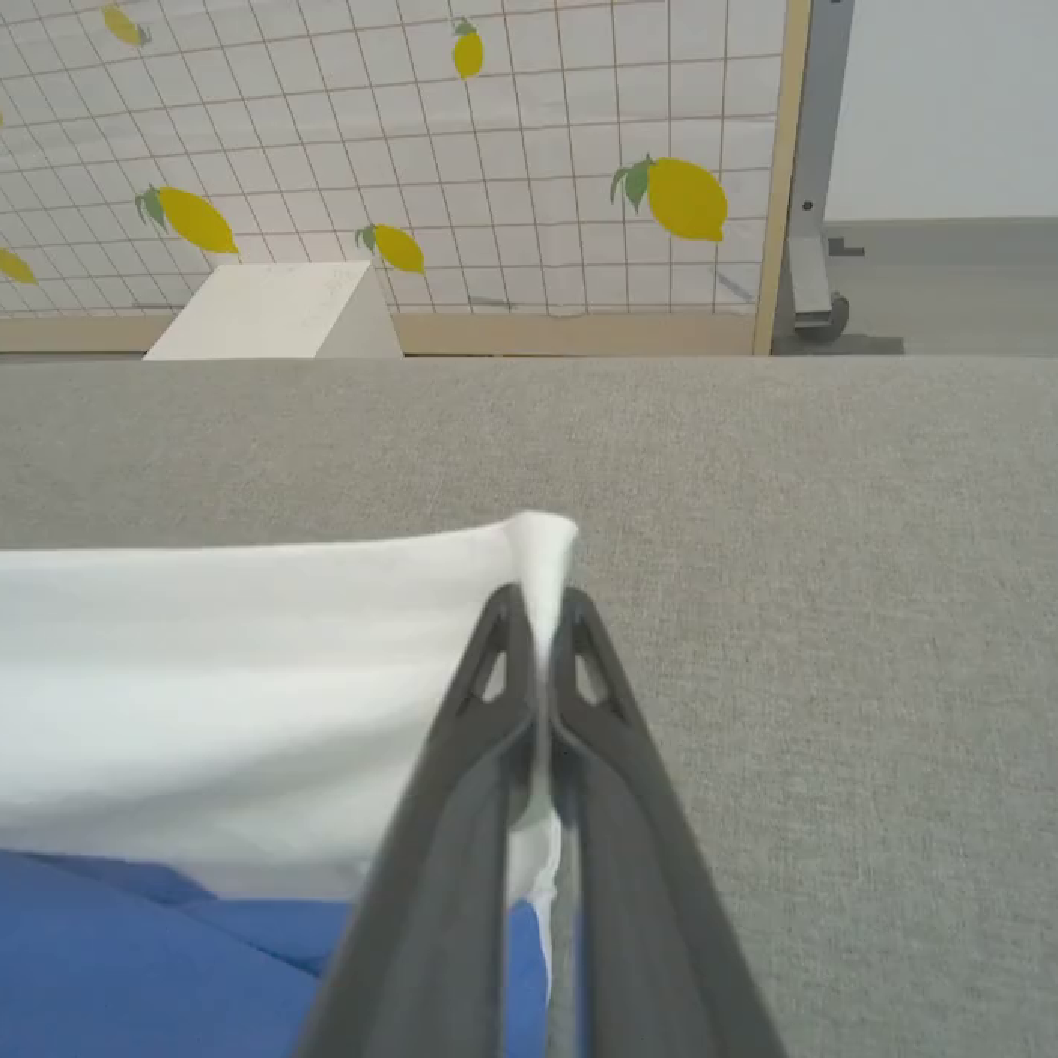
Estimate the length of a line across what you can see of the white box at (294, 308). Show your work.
True span ≈ 25.1 cm
Endpoints: (182, 309), (387, 308)
Span in the image = √((387 - 182)² + (309 - 308)²) = 205 px
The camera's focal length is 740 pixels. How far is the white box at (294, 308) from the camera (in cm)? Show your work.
Depth = focal length × true span / span in the image = 740 × 25.1 / 205 = 90.6 cm
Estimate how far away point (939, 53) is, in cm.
74.7
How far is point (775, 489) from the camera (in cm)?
29.5
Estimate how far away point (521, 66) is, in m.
0.692
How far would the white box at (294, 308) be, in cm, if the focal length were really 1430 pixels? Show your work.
Depth = focal length × true span / span in the image = 1430 × 25.1 / 205 = 175.1 cm
